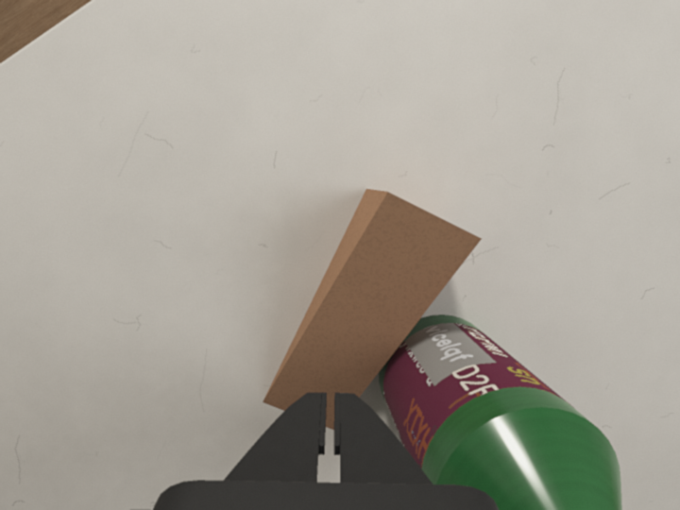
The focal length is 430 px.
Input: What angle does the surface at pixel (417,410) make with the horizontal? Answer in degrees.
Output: Approximately 90 deg.
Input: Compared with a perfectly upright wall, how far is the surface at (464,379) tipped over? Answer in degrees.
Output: Approximately 0 deg.
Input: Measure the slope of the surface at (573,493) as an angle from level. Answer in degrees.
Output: Approximately 53 deg.
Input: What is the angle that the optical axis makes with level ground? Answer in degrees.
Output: Approximately 79 deg.
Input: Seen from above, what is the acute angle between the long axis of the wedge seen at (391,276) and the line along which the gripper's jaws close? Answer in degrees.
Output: Approximately 66 deg.
